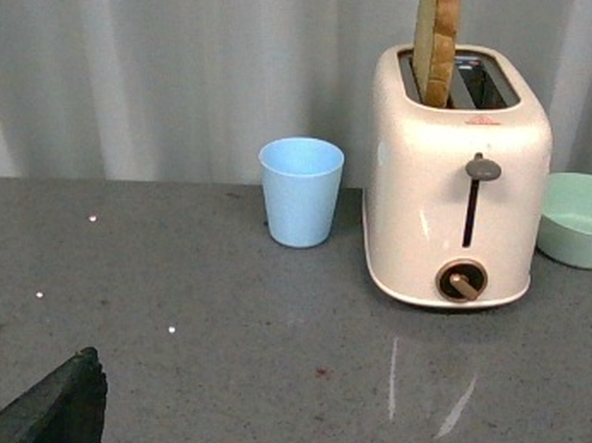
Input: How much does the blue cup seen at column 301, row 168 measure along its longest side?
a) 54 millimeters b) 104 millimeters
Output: b
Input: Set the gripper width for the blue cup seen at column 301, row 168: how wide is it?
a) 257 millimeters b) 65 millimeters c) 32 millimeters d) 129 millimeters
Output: b
